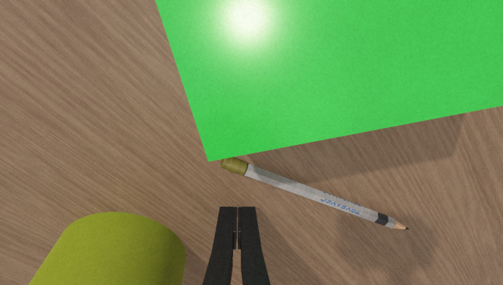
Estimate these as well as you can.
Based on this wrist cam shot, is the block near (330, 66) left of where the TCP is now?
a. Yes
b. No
b.
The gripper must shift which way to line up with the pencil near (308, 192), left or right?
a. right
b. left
a.
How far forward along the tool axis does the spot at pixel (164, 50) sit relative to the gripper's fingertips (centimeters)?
0.7 cm.
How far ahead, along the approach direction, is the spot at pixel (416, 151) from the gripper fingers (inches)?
0.3 in.
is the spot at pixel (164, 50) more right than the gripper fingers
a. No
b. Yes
a.
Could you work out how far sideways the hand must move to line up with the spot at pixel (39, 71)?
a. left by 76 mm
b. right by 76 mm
a.
